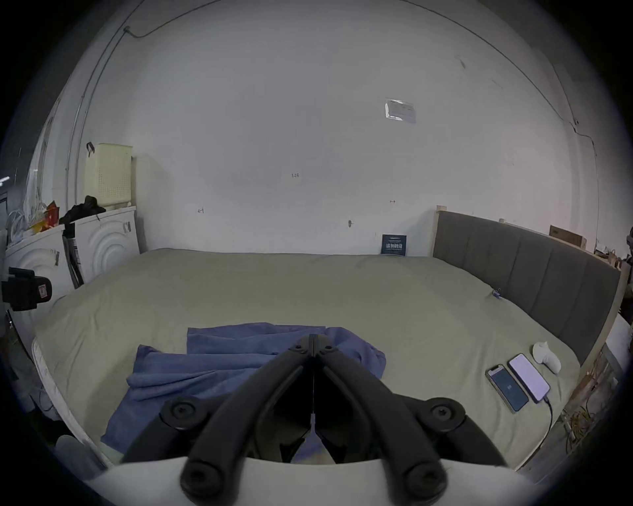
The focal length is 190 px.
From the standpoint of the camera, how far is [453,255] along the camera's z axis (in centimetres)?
86.8

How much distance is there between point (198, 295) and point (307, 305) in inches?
15.45

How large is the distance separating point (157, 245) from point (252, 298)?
120.3 cm

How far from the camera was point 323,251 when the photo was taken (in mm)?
1175

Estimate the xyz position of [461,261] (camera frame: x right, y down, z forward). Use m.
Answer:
(0.763, 0.040, 0.799)

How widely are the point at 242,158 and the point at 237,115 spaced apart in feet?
1.036

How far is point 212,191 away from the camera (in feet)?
3.445

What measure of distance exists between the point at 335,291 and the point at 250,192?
31.63 inches

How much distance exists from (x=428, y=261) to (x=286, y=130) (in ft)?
3.765

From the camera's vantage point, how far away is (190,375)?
25.6cm

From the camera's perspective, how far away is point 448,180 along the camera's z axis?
1.047 m

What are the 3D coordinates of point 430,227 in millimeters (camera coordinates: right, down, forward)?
(791, -181, 1142)

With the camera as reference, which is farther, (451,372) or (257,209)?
(257,209)

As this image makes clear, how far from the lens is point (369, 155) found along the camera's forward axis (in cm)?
101.5

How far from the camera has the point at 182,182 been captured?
101.9 centimetres

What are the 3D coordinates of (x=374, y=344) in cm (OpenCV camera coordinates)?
(13.8, 21.7, 40.0)

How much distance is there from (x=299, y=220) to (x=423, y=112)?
116.8 centimetres

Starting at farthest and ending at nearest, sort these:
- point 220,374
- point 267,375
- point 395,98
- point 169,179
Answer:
point 169,179
point 395,98
point 220,374
point 267,375

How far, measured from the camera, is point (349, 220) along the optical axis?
112.5 centimetres

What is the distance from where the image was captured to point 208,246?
1148 mm

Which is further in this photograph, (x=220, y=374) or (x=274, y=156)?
(x=274, y=156)

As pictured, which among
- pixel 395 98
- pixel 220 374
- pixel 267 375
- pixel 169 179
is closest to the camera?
pixel 267 375

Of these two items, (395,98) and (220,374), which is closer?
(220,374)
